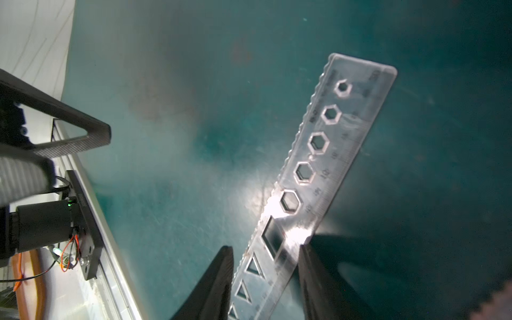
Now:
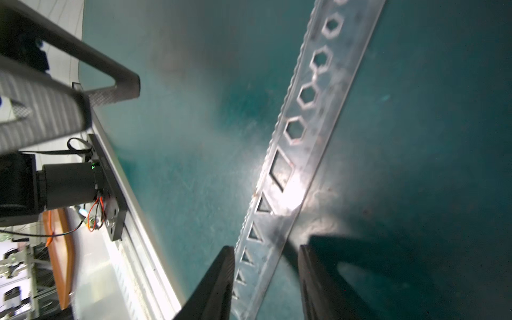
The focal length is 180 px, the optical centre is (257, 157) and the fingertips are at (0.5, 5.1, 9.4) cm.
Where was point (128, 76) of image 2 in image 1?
[99, 126]
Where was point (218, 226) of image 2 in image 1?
[184, 259]
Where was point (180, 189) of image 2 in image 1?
[152, 225]
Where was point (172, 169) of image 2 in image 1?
[145, 206]
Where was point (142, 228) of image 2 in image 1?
[116, 264]
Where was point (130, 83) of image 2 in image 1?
[101, 132]
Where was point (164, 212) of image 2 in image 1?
[137, 248]
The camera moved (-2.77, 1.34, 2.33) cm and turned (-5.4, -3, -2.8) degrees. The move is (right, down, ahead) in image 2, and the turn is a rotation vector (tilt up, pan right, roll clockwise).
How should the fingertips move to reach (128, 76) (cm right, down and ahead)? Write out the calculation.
Same point in image 1: (99, 126)
Lens distortion: small, but non-square pixels can throw off triangulation
Depth ≈ 11.8 cm
Right of the camera ≈ -8.6 cm
Down from the camera ≈ -5.0 cm
From the fingertips = (right, down, depth) - fingertips = (-8.6, -5.0, 11.8) - (0.5, 5.1, 9.4) = (-9.1, -10.1, 2.4) cm
Would the fingertips close on that exact spot? no
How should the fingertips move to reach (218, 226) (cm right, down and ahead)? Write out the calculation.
Same point in image 1: (184, 259)
Lens distortion: small
With the camera's turn undone = (184, 259) rotated by (5.4, 3, 2.8) degrees = (194, 233)
Disparity in x = 194 - 218 = -24 px
Pixels from centre = 194 - 257 = -63 px
Depth = (focal length · move right - pixels from centre · move ahead) / disparity = (180 · (-2.77) - (-63) · 2.33) / (-24) = (-498.6 - (-146.79)) / (-24) = -351.81 / (-24) = 14.7 cm
Right of the camera ≈ -3.2 cm
Down from the camera ≈ 5.2 cm
From the fingertips = (right, down, depth) - fingertips = (-3.2, 5.2, 14.7) - (0.5, 5.1, 9.4) = (-3.7, 0.1, 5.3) cm
Would the fingertips close on that exact spot? no
